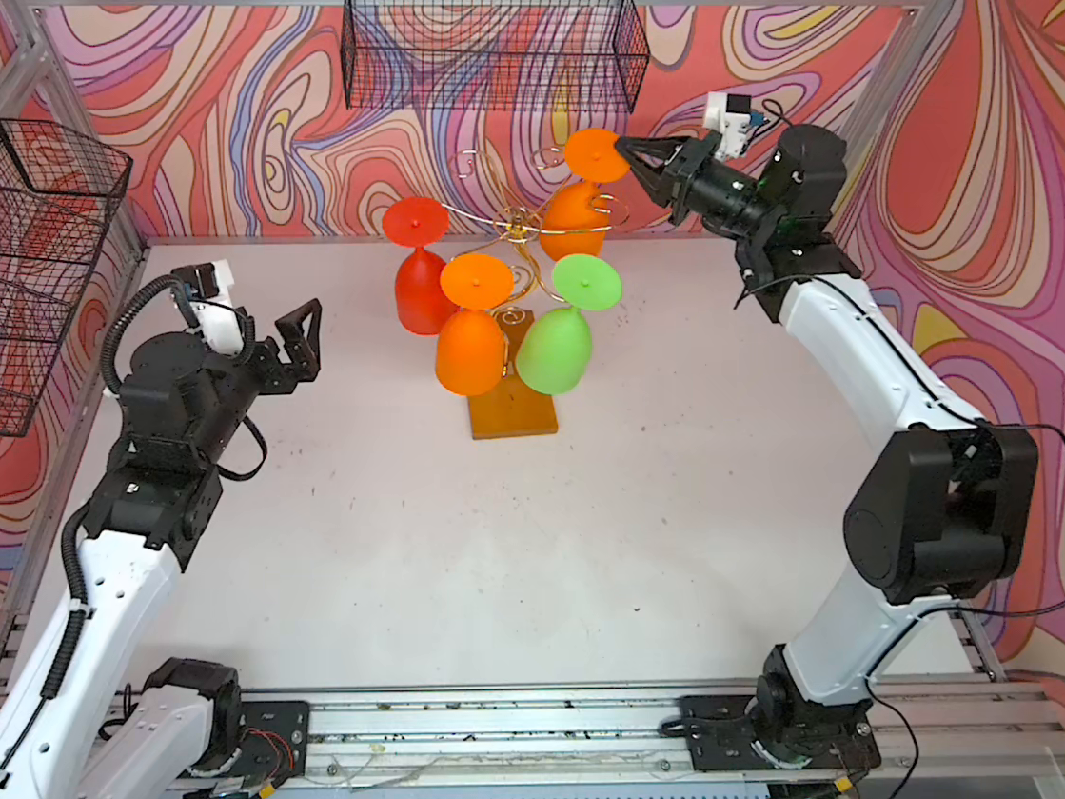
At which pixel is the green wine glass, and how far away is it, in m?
(553, 349), 0.800 m
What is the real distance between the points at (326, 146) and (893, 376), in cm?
86.3
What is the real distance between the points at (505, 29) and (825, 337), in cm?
63.2
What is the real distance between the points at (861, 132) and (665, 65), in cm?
34.5
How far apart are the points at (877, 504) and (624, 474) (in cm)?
46.2
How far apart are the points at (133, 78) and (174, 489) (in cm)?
73.5
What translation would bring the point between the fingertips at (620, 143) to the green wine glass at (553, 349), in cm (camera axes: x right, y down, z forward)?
-7.2, 23.2, 1.5
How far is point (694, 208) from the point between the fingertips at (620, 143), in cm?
11.4
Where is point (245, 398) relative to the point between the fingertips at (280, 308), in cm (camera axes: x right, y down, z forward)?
-0.8, 8.2, -10.6
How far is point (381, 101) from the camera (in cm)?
109.0
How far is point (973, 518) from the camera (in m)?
0.500
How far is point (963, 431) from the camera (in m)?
0.489
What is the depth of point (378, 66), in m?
1.045
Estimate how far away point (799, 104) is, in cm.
109.4
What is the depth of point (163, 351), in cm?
55.1
